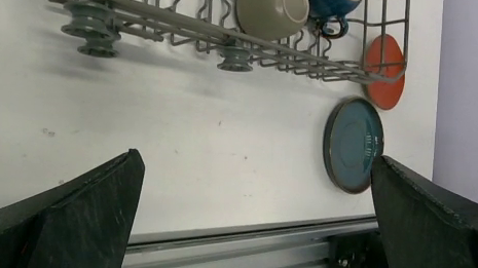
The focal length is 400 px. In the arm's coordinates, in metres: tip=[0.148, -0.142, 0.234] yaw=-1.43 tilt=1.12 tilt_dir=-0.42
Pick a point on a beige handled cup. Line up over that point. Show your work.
Beige handled cup: pixel (271, 3)
Where the gripper would land: (45, 133)
Offset right in the image ≈ 0.182 m
Offset up in the image ≈ 0.124 m
Image right, in the arm's axes = (cos(yaw), sin(yaw)) = (cos(-1.43), sin(-1.43)) = (0.140, -0.990)
Image up, in the arm's axes = (-sin(yaw), cos(yaw)) = (0.990, 0.140)
Move = offset right * image right + offset up * image up = 0.182 * (0.140, -0.990) + 0.124 * (0.990, 0.140) = (0.148, -0.163) m
Target = tip + move = (0.148, -0.142) + (0.148, -0.163) = (0.296, -0.305) m
Length of the move = sqrt(0.148^2 + (-0.163)^2) = 0.220 m
Already lined up (within 0.02 m)? 0.220 >= 0.02, so no
